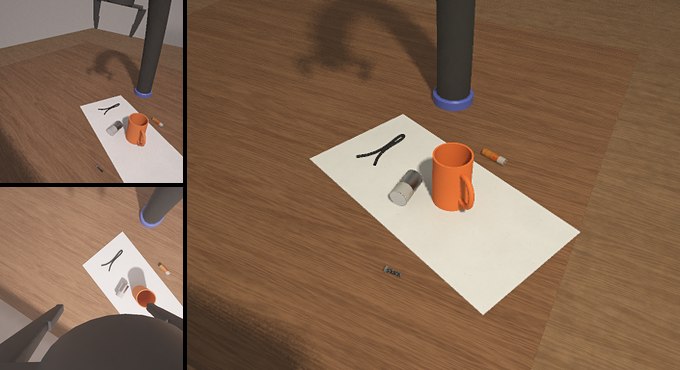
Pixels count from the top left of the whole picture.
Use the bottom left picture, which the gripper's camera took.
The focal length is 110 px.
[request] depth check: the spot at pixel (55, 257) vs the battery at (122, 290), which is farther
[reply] the spot at pixel (55, 257)
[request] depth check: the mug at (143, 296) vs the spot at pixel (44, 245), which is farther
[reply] the spot at pixel (44, 245)
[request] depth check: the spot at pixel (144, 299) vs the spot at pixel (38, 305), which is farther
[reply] the spot at pixel (38, 305)
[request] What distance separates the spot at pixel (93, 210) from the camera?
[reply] 18.4 in
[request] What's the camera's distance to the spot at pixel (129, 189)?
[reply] 16.9 in
